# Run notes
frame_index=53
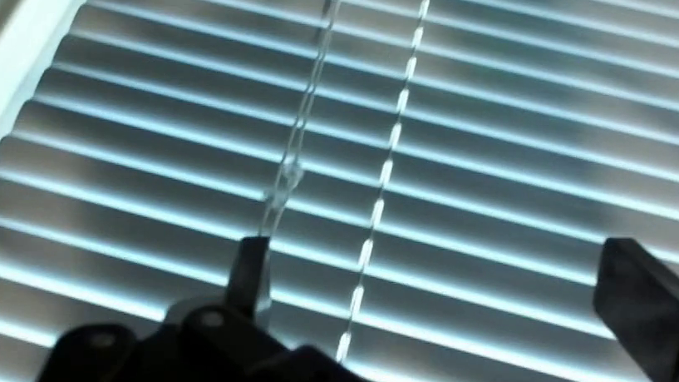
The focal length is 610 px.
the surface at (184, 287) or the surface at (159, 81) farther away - The surface at (159, 81)
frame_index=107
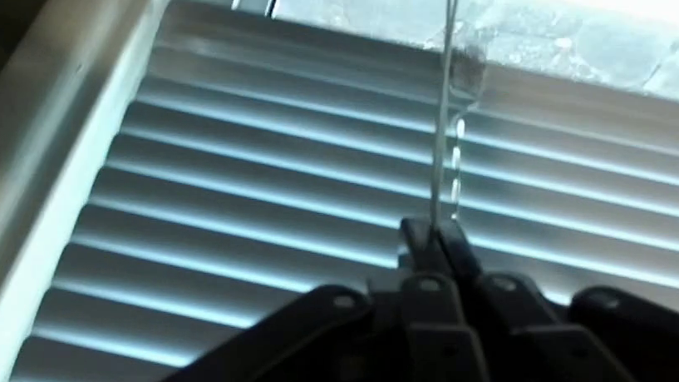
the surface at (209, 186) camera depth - 0.304 meters
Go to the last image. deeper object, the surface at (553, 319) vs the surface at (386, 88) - The surface at (386, 88)
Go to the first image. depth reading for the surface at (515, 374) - 0.275 meters
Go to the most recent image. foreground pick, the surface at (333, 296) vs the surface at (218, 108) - The surface at (333, 296)
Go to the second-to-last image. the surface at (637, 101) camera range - 0.342 meters
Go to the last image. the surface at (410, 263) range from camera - 0.146 meters
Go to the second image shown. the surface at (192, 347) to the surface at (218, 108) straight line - 0.131 meters
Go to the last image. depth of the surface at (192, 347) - 0.261 meters
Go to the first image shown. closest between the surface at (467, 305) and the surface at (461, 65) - The surface at (467, 305)
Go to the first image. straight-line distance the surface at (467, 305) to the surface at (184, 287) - 0.131 meters
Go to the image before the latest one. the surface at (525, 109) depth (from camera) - 0.337 meters
